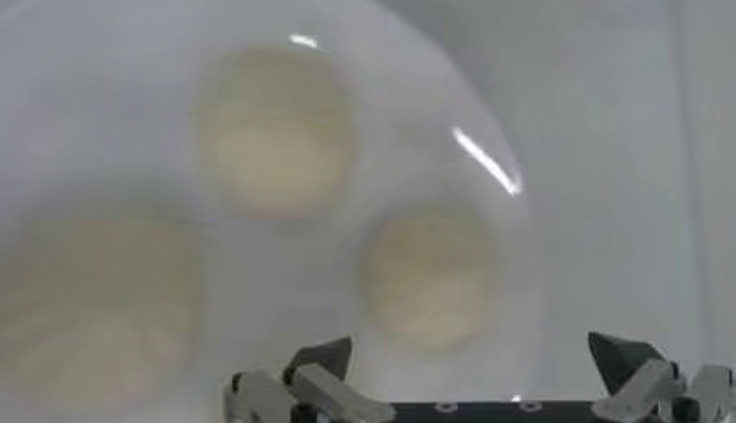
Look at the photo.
<question>If you stretched a string from the spot at (161, 376) straight to the spot at (176, 237), how long would it be in centimetres? Digits only.</question>
<answer>6.4</answer>
<question>More than 10 centimeters between the camera and the spot at (161, 376)?</question>
<answer>yes</answer>
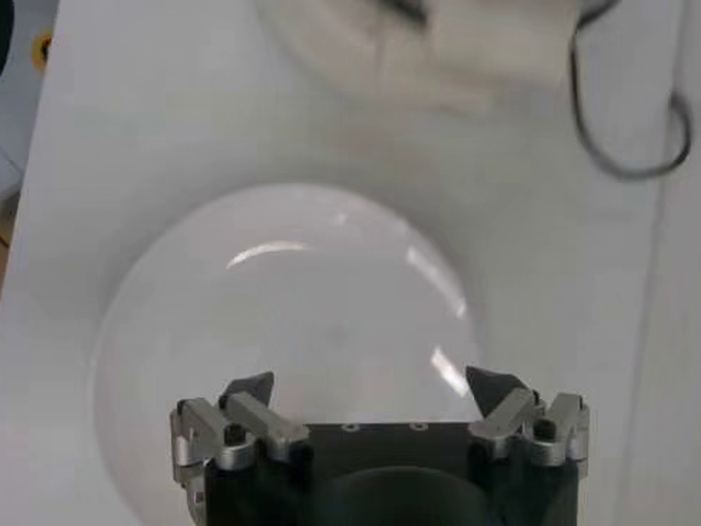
<question>If you stretched a string from the spot at (356, 170) straight to the spot at (54, 140), how long would it be in centimetres? Digits only.</question>
<answer>23.7</answer>
<question>More than 17 centimeters between the camera and the spot at (356, 170)?</question>
<answer>yes</answer>
